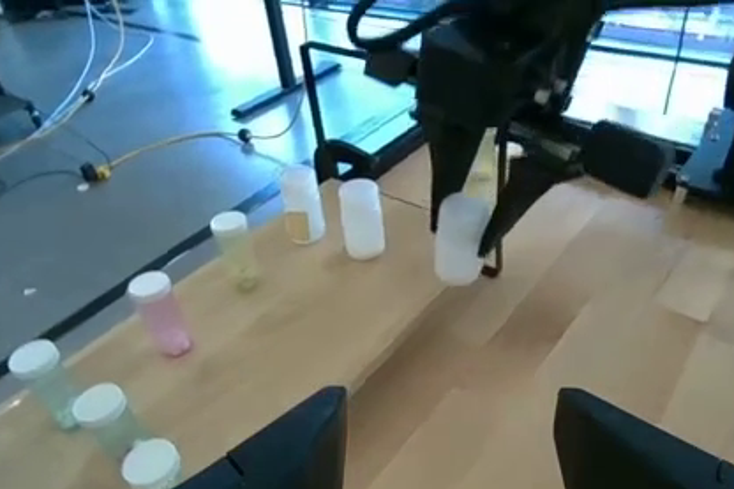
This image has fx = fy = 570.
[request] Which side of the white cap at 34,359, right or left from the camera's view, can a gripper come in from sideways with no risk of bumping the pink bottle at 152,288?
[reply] Left
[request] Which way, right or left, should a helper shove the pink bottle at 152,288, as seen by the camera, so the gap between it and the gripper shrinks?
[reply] Right
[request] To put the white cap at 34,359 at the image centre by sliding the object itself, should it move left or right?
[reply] Right
